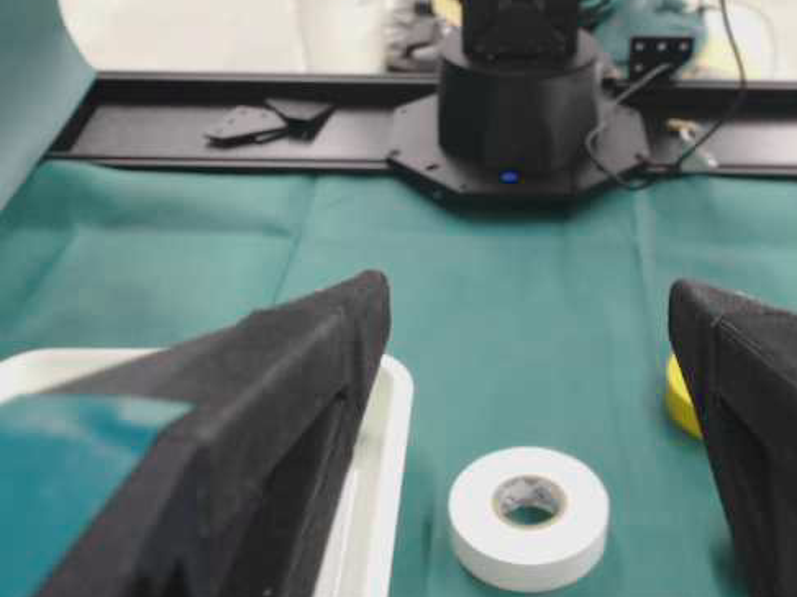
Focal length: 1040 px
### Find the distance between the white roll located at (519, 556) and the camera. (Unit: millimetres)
Roughly 472 mm

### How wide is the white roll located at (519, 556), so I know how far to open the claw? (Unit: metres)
Roughly 0.07 m

